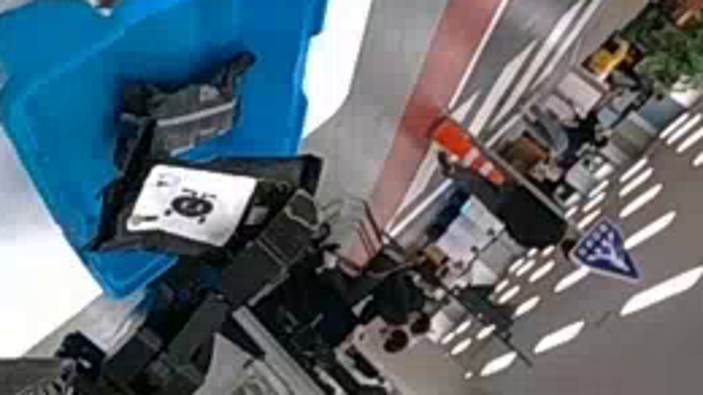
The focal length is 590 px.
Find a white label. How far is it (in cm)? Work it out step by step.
Pixel: (193, 201)
Edges: (141, 195), (245, 213)
Span in pixels = √((245 - 141)² + (213 - 195)²) = 106 px
Actual span ≈ 6.0 cm
Distance from the camera = focal length × actual span / span in pixels = 590 × 6.0 / 106 = 33.4 cm
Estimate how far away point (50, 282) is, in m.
0.576
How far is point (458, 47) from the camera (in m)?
3.874
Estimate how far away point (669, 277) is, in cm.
549.3
